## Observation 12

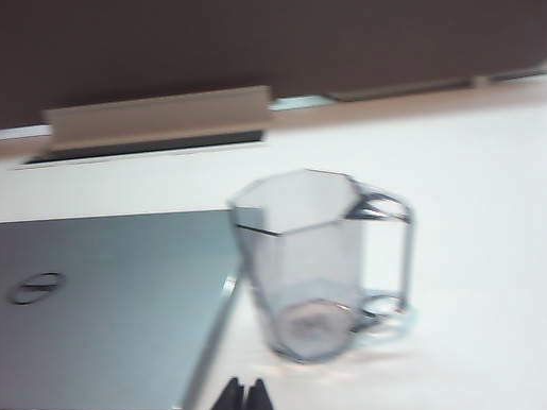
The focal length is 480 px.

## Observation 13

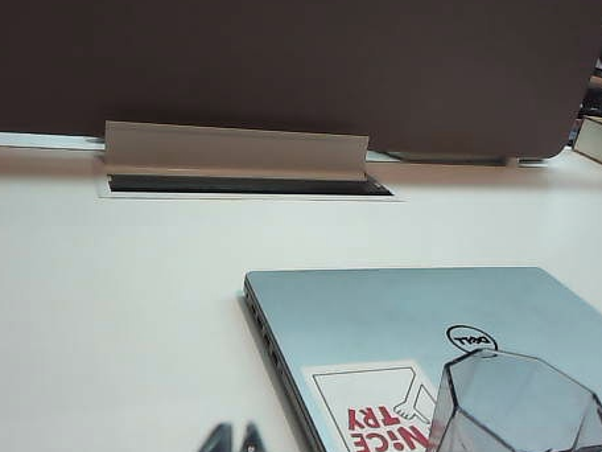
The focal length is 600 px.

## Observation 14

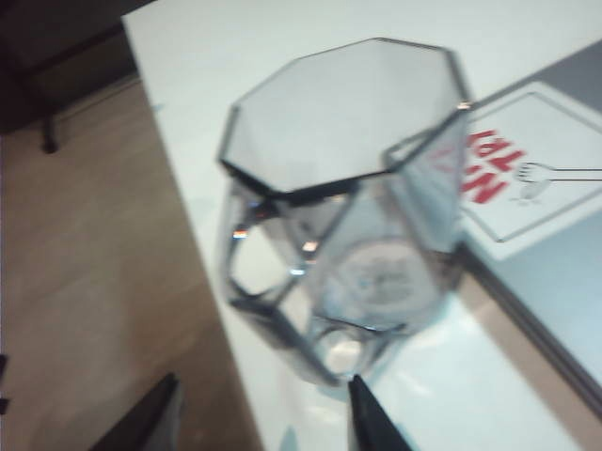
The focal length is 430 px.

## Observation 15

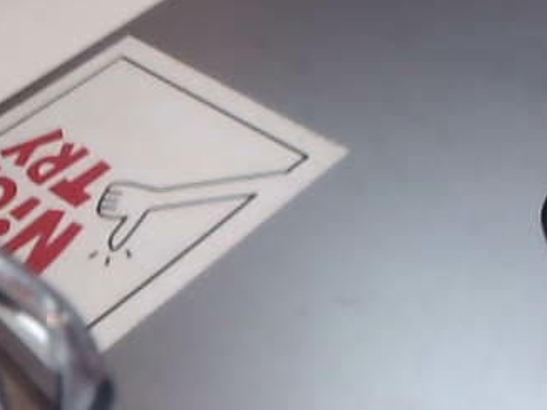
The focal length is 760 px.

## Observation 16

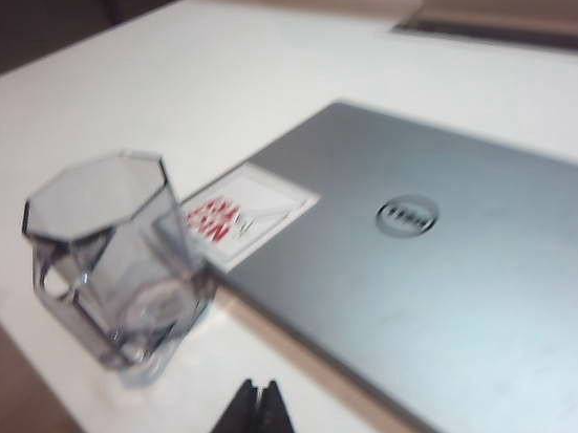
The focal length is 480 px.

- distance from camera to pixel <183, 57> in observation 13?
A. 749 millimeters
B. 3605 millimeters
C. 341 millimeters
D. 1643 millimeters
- A
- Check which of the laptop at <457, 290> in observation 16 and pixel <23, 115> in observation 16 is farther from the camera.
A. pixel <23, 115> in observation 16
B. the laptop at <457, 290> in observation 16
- A
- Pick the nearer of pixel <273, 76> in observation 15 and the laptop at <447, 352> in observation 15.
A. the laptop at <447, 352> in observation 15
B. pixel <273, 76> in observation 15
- A
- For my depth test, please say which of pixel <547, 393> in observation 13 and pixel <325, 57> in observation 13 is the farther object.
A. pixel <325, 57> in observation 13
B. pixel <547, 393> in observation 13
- A
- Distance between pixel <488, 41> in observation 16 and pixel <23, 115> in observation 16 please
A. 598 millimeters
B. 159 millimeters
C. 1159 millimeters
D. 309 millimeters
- A
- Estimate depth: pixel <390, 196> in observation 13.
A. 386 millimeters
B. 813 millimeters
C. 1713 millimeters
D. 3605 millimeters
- B
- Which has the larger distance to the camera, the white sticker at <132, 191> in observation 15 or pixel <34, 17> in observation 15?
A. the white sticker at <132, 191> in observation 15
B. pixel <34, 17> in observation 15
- B
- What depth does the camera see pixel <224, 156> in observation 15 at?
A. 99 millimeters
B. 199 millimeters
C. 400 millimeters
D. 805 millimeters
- B
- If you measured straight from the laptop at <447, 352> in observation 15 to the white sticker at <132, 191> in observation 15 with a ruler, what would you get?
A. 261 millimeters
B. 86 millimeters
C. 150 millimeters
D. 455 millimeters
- B
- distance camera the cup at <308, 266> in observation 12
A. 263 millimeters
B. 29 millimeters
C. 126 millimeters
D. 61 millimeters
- A
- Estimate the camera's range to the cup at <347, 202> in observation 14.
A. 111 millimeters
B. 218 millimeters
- A
